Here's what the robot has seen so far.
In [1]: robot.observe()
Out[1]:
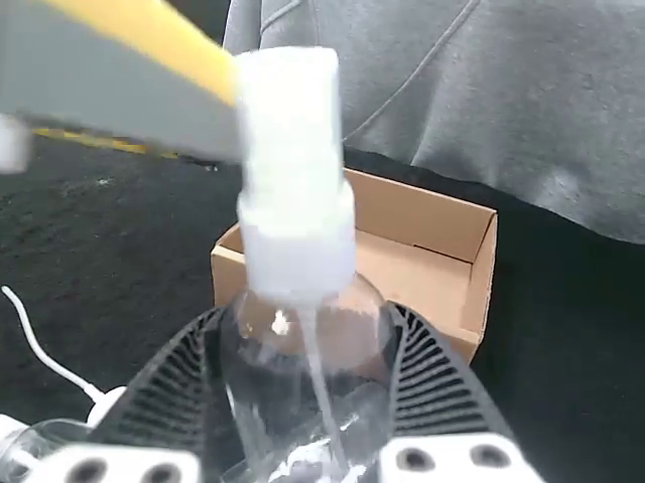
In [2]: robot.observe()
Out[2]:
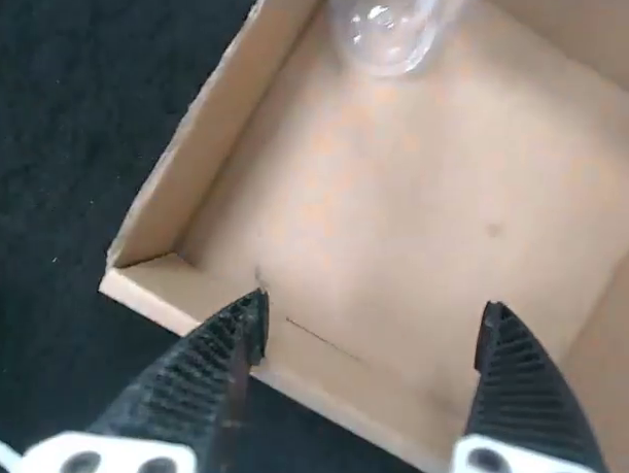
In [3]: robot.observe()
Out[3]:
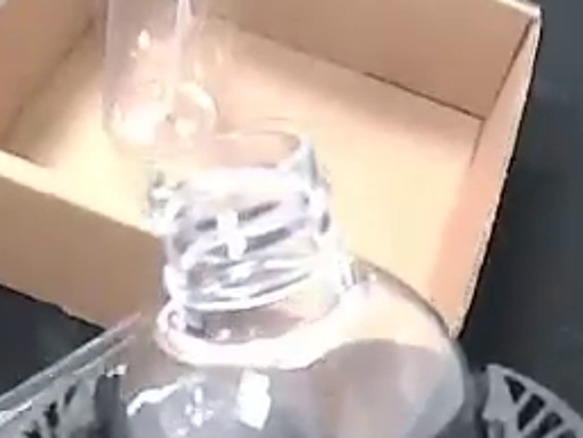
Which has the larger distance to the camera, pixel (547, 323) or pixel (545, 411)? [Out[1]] Probably pixel (547, 323).
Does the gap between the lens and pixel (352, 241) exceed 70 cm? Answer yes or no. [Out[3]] no
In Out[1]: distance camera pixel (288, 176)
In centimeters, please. I'd say 8.7 cm.
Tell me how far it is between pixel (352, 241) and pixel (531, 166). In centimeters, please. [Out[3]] That's roughly 7.2 cm.
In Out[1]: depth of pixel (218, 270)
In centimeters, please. That's 28.4 cm.
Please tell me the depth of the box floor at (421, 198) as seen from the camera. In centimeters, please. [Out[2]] Its depth is about 18.4 cm.
